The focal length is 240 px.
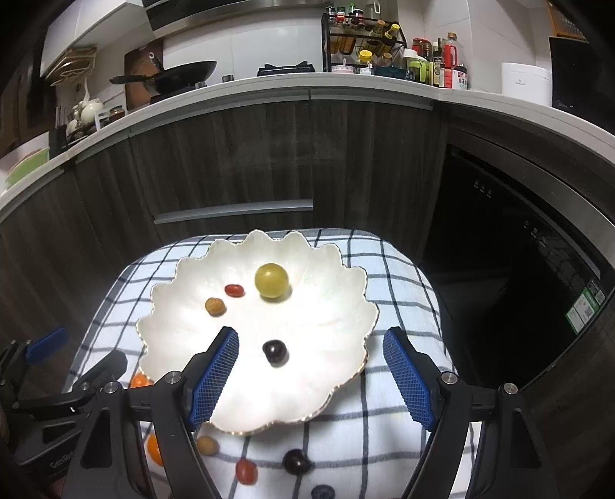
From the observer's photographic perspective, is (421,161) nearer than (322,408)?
No

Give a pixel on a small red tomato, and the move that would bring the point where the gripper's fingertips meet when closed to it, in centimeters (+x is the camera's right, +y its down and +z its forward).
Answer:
[234,290], offset (-11.3, 0.2, 20.4)

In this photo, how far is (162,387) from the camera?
0.06m

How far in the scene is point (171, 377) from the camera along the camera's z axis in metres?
0.07

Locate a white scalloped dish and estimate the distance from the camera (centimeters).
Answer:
[330,307], 30.4 centimeters

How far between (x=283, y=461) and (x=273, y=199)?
0.68 metres

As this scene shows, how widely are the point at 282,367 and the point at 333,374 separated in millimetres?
63

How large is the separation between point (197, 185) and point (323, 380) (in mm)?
682

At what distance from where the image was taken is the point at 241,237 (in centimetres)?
48.0

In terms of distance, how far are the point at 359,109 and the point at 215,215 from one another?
55.1 cm

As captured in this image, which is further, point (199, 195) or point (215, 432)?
point (199, 195)

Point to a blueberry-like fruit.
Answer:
[321, 492]

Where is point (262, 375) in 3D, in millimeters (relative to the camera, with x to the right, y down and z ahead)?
(-55, 126, 244)

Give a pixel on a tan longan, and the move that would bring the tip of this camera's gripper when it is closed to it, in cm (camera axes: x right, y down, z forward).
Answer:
(215, 306), offset (-13.2, 2.1, 17.3)

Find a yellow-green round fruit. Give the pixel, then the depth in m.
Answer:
(271, 281), 0.315 m

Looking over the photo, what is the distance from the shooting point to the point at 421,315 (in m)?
0.30

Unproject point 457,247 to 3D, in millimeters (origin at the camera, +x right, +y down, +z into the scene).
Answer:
(419, -49, 584)

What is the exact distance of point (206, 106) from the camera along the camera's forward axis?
19.76 inches

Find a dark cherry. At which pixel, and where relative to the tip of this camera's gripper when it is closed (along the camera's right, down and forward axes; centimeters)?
(296, 461), offset (-1.4, 13.9, 2.7)

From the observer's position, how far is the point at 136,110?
82.7cm

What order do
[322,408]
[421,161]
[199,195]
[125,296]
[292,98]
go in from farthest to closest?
[199,195] > [421,161] > [292,98] > [125,296] > [322,408]

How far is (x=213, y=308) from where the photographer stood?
30.1 centimetres

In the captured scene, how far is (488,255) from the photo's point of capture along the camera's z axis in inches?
17.50
